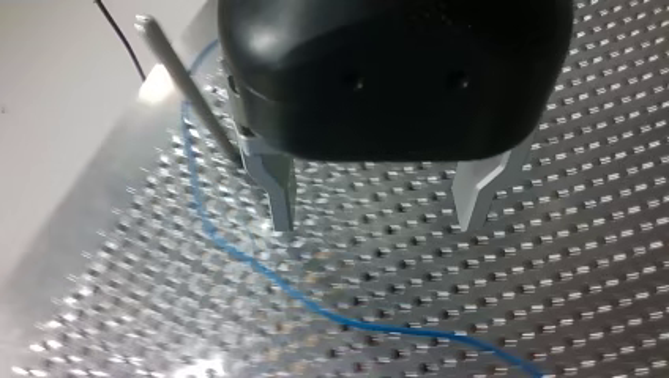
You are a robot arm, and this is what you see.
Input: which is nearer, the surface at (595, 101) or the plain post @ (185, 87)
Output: the plain post @ (185, 87)
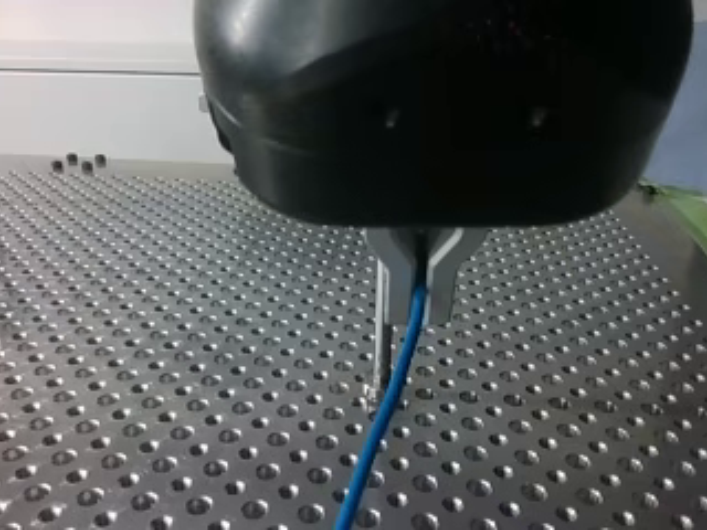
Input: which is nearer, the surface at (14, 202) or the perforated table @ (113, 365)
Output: the perforated table @ (113, 365)
